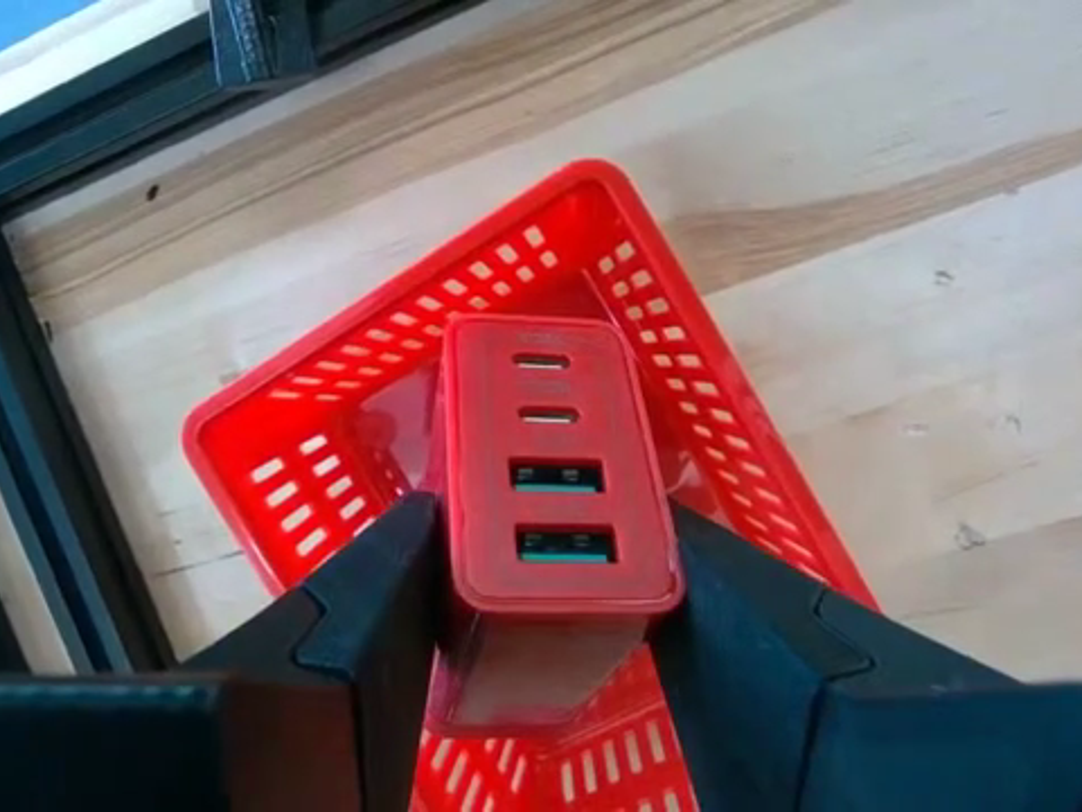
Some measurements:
[request] From this photo, how wide is the red charger? [cm] Roughly is fine.
[reply] around 3 cm
[request] The red charger — real length? [cm] Roughly is fine.
[reply] around 6 cm
[request] What's the camera depth reading for the red charger? [cm] Roughly is fine.
[reply] around 9 cm
